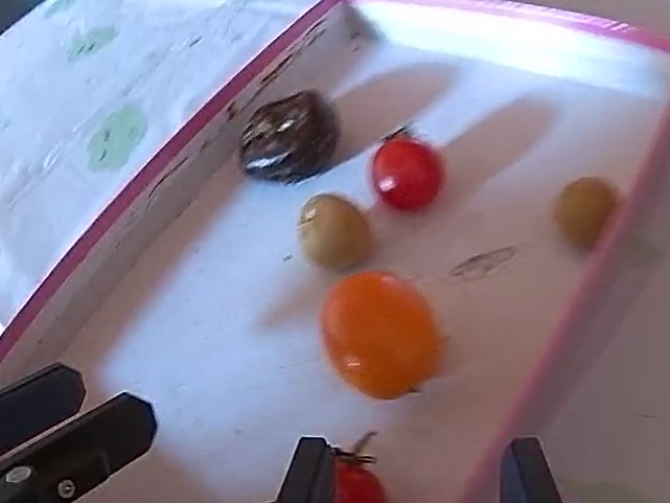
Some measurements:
1. Using pixel coordinates with the origin at the top-left corner, does the small red tomato at x=405, y=165 have a smaller x value than the dark fruit at x=287, y=141?
No
2. In a Ken Burns effect going from the small red tomato at x=405, y=165 to the dark fruit at x=287, y=141, does the view drift left or right?
Left
